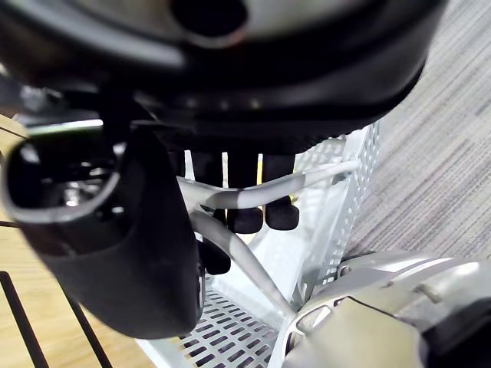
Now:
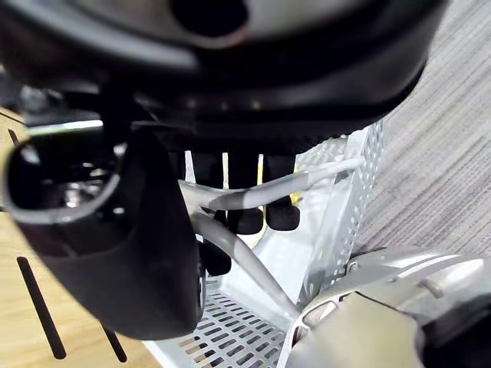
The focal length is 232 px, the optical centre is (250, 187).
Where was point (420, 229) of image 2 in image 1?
[407, 232]
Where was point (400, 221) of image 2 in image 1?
[387, 223]
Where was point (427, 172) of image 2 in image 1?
[413, 176]
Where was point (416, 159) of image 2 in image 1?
[402, 162]
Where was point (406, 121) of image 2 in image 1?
[392, 125]
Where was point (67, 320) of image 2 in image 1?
[52, 335]
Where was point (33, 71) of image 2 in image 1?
on the gripper
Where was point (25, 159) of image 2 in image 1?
on the gripper
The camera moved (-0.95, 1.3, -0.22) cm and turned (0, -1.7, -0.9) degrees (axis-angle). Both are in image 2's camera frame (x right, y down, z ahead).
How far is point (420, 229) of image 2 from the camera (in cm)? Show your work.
In image 1: (407, 232)
Lens distortion: small
Corrected for the turn = (407, 232) rotated by (0, 1.7, 0.9) degrees = (416, 236)
Shift in y = 236 − 229 = 7 px, too small to triangulate
Depth by eye ≈ 55.0 cm
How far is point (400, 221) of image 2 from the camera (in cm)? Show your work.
In image 1: (387, 223)
Lens distortion: small
Corrected for the turn = (387, 223) rotated by (0, 1.7, 0.9) degrees = (396, 226)
Shift in y = 226 − 221 = 5 px, too small to triangulate
Depth by eye ≈ 56.8 cm
